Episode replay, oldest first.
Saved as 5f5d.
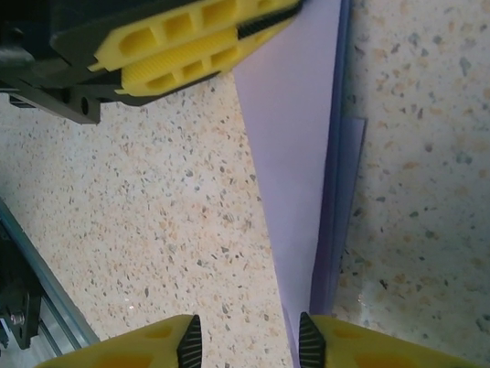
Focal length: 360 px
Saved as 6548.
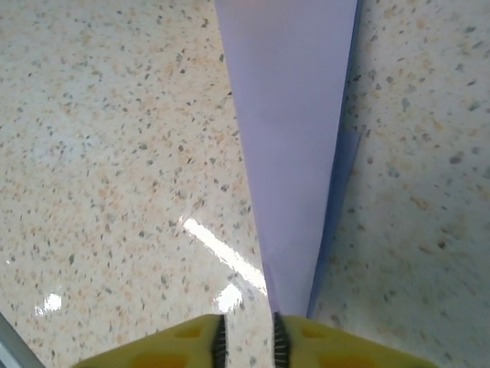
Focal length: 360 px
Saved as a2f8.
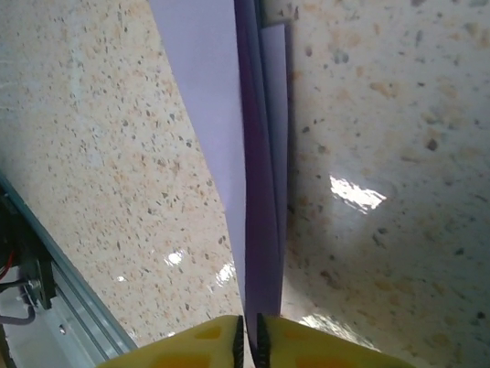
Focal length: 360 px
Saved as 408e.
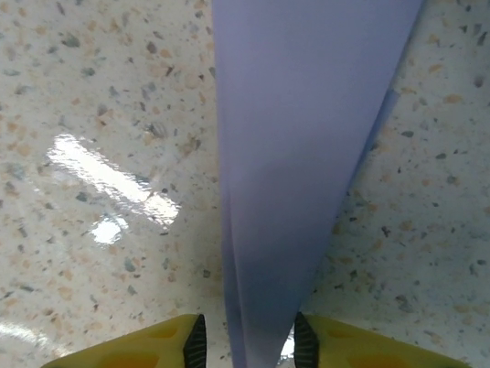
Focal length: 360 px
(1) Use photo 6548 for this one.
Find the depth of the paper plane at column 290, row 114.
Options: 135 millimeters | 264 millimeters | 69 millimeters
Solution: 135 millimeters
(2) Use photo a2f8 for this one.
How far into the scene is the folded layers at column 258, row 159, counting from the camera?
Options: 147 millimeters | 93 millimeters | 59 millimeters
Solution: 93 millimeters
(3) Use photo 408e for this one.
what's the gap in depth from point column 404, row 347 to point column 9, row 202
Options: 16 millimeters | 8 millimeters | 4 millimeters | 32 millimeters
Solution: 32 millimeters
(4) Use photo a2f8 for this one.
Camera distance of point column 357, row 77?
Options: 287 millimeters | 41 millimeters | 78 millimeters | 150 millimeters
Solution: 78 millimeters
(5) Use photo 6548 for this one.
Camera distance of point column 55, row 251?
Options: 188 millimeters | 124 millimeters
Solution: 188 millimeters
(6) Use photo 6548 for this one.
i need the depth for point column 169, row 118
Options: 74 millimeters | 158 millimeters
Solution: 158 millimeters
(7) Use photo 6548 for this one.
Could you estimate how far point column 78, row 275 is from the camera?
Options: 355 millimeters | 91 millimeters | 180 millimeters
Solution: 180 millimeters
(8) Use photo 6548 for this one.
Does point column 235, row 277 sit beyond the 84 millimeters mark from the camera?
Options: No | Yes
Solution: Yes
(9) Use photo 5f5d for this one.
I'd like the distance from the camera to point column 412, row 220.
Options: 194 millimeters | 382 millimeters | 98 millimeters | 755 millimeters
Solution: 98 millimeters
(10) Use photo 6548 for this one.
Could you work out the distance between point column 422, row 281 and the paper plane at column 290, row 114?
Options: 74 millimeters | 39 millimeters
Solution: 74 millimeters
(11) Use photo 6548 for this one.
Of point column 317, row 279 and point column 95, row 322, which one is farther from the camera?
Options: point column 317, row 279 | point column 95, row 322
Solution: point column 95, row 322
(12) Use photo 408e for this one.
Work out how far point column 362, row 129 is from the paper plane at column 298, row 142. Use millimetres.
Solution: 16 millimeters
